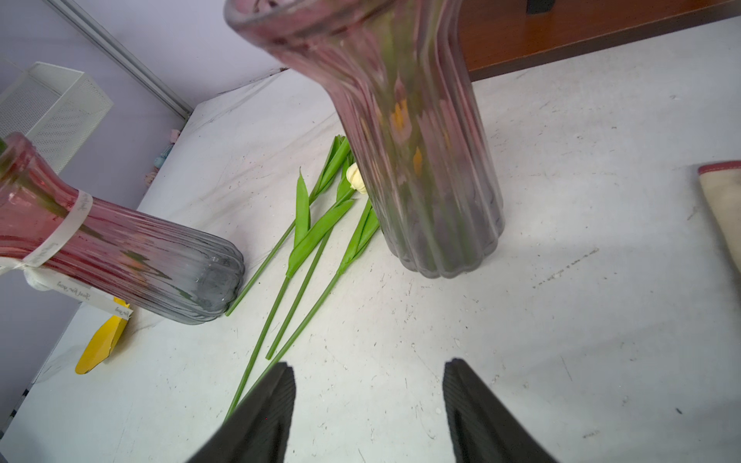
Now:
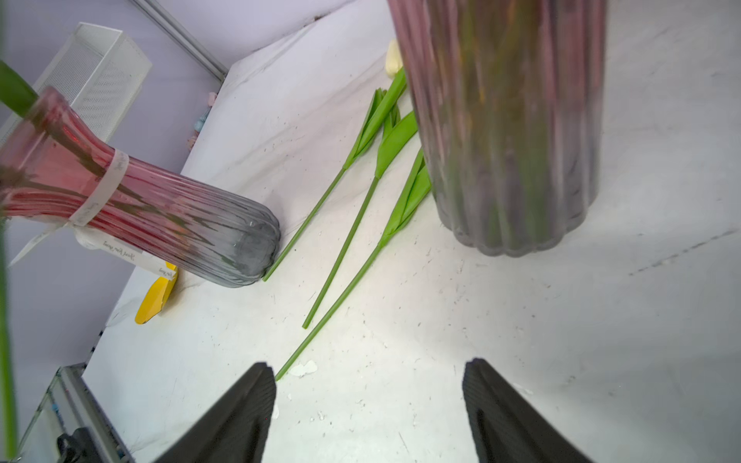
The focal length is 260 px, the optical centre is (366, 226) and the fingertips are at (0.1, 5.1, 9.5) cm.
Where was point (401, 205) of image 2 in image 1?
[356, 237]
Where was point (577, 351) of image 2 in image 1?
[500, 353]
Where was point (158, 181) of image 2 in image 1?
[121, 220]
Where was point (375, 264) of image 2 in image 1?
[335, 291]
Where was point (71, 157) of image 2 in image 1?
[34, 200]
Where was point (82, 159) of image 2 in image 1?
[46, 201]
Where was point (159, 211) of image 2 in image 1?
[119, 249]
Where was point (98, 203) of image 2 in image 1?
[58, 243]
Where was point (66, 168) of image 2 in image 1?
[26, 210]
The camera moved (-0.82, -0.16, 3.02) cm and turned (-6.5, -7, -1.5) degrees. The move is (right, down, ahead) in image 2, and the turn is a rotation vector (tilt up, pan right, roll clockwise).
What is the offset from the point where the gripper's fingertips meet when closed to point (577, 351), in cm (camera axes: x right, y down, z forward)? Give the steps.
In image 1: (500, 353)
Lens distortion: small
Corrected for the turn = (500, 353) rotated by (6.5, 7, 1.5) degrees = (532, 330)
Parallax in x = 532 − 577 = -45 px
Pixels from centre = 532 − 366 = 166 px
Depth = (focal length × move right − pixels from centre × move ahead) / parallax = (260 × (-0.82) − 166 × 3.02) / (-45) = (-213.2 − 501.32) / (-45) = -714.52 / (-45) = 15.9 cm
Right of the camera ≈ 13.0 cm
Down from the camera ≈ 7.2 cm
From the fingertips = (right, down, depth) − fingertips = (13.0, 7.2, 15.9) − (0.1, 5.1, 9.5) = (12.9, 2.1, 6.4) cm
Would the fingertips close on that exact spot? no
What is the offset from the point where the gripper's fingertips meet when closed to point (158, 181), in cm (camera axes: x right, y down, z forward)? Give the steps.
In image 1: (121, 220)
Lens distortion: small
Corrected for the turn = (121, 220) rotated by (6.5, 7, 1.5) degrees = (174, 187)
Parallax in x = 174 − 158 = 16 px
Pixels from centre = 174 − 366 = -192 px
Depth = (focal length × move right − pixels from centre × move ahead) / parallax = (260 × (-0.82) − (-192) × 3.02) / 16 = (-213.2 − (-579.84)) / 16 = 366.64 / 16 = 22.9 cm
Right of the camera ≈ -18.4 cm
Down from the camera ≈ -3.7 cm
From the fingertips = (right, down, depth) − fingertips = (-18.4, -3.7, 22.9) − (0.1, 5.1, 9.5) = (-18.5, -8.8, 13.4) cm
Would the fingertips close on that exact spot? no
